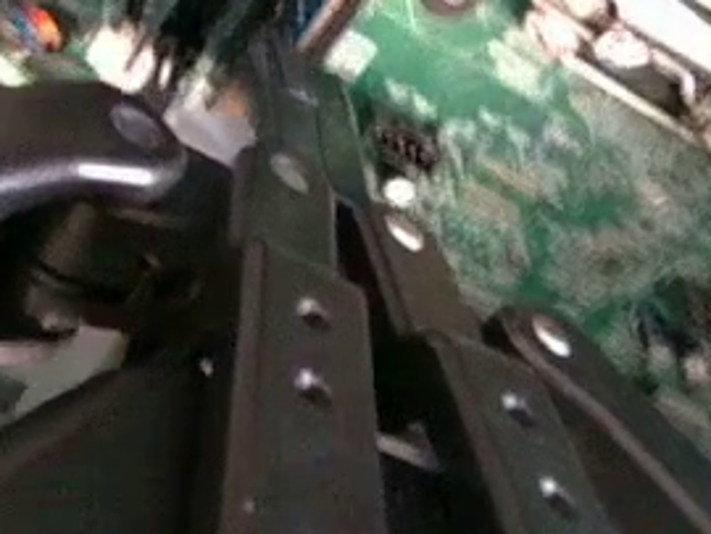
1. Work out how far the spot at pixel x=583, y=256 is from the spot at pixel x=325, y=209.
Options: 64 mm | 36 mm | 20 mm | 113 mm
113 mm
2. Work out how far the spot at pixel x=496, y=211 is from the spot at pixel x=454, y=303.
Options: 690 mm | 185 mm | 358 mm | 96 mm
96 mm
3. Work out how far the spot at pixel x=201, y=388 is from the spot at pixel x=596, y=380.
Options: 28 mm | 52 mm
52 mm
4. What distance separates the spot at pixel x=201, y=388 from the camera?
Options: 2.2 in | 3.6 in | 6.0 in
3.6 in
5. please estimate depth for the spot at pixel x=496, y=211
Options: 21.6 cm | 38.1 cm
21.6 cm
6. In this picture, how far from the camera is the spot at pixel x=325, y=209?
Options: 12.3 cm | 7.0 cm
12.3 cm
